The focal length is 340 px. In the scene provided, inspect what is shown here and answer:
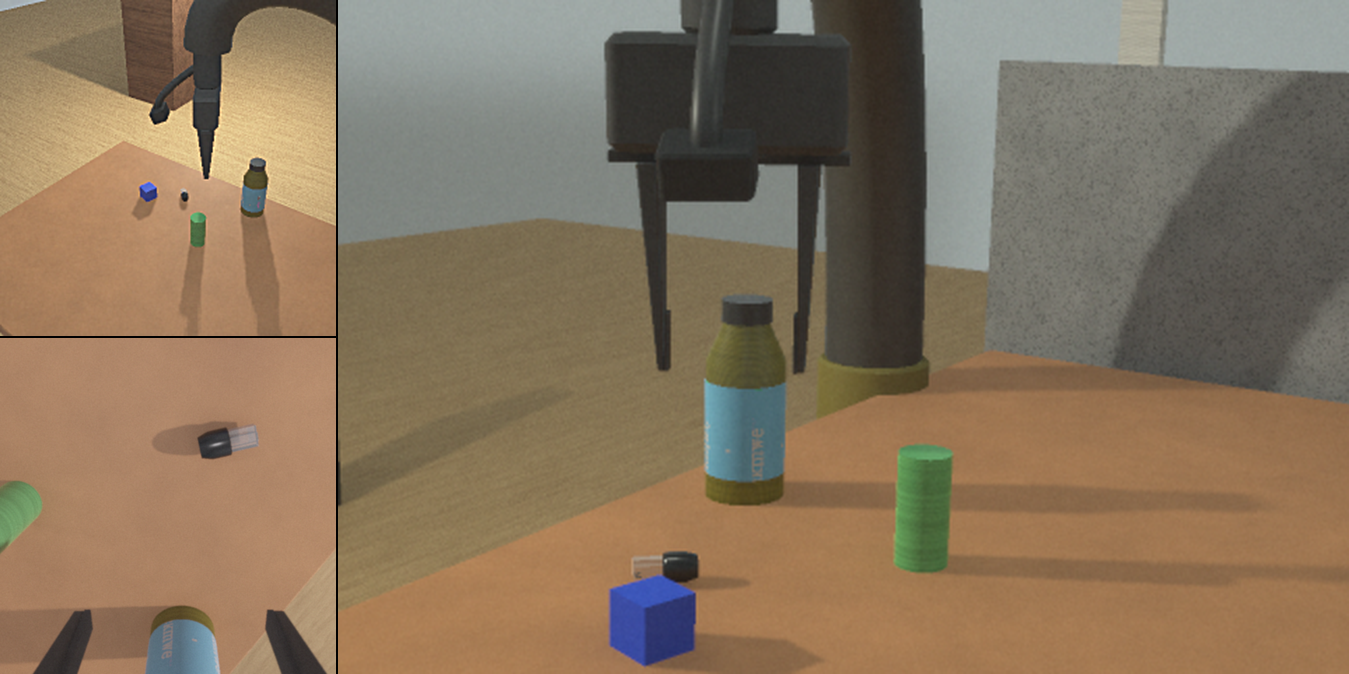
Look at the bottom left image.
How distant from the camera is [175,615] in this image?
0.232 m

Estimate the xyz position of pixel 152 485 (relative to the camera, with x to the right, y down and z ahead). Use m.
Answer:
(-0.009, -0.012, 0.209)

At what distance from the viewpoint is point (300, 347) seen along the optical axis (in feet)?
0.582

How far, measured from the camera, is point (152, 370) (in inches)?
7.26

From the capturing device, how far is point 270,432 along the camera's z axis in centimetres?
19.4

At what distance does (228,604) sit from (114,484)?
0.381 ft

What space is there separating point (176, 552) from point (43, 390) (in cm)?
12.6

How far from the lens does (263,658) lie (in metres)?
1.074

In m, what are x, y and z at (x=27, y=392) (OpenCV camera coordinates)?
(-0.079, -0.063, 0.191)

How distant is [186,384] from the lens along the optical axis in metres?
0.186

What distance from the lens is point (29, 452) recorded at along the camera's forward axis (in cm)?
20.4

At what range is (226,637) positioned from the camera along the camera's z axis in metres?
0.250

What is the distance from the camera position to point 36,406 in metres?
0.194

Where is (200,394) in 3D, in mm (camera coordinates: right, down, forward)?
(18, -61, 188)
